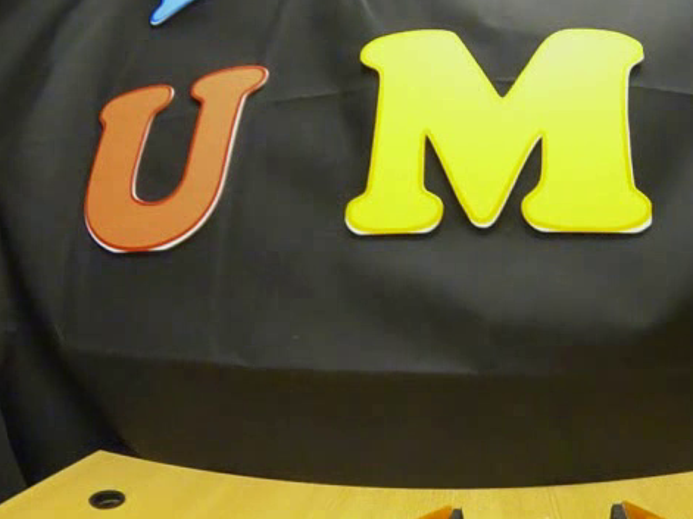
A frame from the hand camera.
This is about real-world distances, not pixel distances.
Q: need distance point (x=642, y=34) to point (x=548, y=446)
Answer in a sentence.
A: The estimated distance from point (x=548, y=446) to point (x=642, y=34) is 24.1 inches.
Q: I'm wondering how far point (x=555, y=512) is from point (x=434, y=325). Tell me briefly.
A: Straight-line distance, point (x=434, y=325) to point (x=555, y=512): 10.4 inches.
Q: How far is point (x=642, y=34) from where the picture was taken? Answer in a sentence.
A: The z-distance from the camera to point (x=642, y=34) is 18.5 inches.
Q: Range to point (x=434, y=325)? Answer in a sentence.
A: Seen from the camera, point (x=434, y=325) lies at a depth of 19.1 inches.
Q: What is the distance between the camera and point (x=406, y=425)? Answer in a sentence.
A: The distance from the camera to point (x=406, y=425) is 19.3 inches.
Q: Which of the two, point (x=548, y=446) or point (x=299, y=31), is further from the camera? Answer in a sentence.
A: Out of point (x=548, y=446) and point (x=299, y=31), the one further from the camera is point (x=299, y=31).
Q: Not the pixel distance, the real one: how far is point (x=299, y=31) from point (x=415, y=324)? Answer in a sentence.
A: The 3D distance between point (x=299, y=31) and point (x=415, y=324) comes to 18.9 inches.
